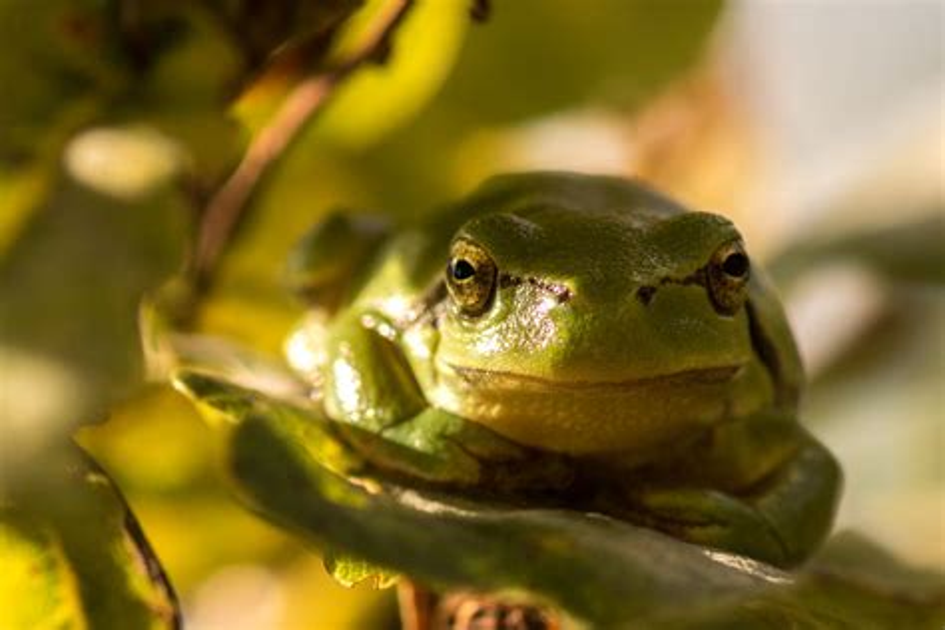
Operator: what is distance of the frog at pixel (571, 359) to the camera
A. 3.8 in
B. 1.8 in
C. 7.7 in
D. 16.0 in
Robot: A.
